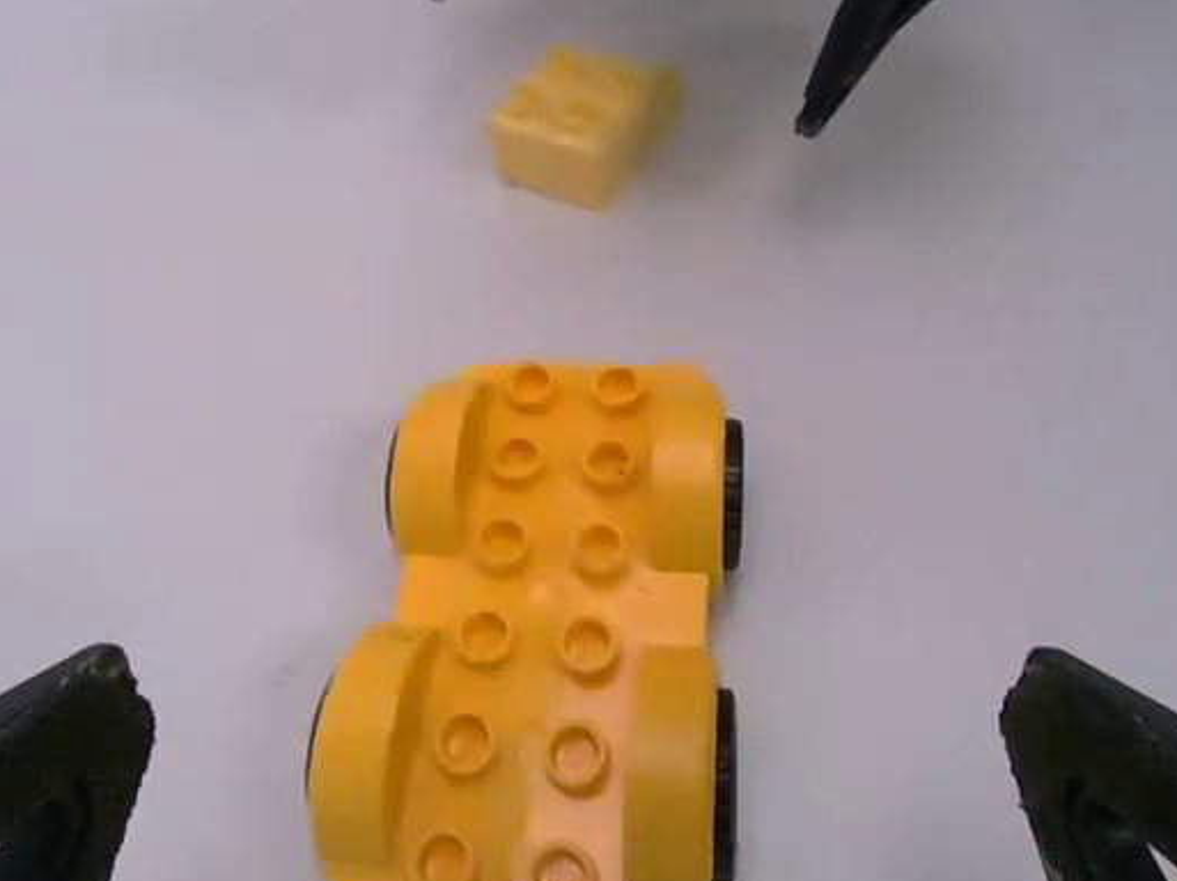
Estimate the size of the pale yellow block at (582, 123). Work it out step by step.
Actual span ≈ 4.1 cm
Opposite edges: (504, 101), (654, 144)
Span in pixels = √((654 − 504)² + (144 − 101)²) = 156 px
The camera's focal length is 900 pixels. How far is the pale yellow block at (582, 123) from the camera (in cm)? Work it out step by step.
Depth = focal length × actual span ÷ span in pixels = 900 × 4.1 ÷ 156 = 23.7 cm
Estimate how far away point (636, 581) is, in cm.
14.4
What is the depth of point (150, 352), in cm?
21.6
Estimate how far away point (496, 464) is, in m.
0.155
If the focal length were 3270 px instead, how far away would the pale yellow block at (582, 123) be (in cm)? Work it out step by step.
Depth = focal length × actual span ÷ span in pixels = 3270 × 4.1 ÷ 156 = 85.9 cm
